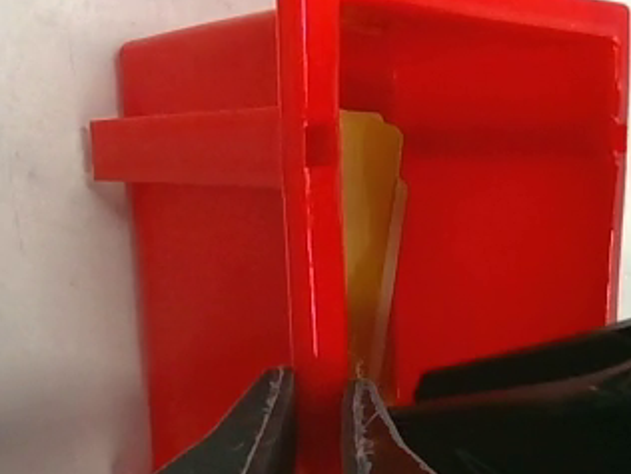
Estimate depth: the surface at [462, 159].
24.9 cm

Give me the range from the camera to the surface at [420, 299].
26.4 cm

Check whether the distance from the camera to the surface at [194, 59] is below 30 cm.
yes

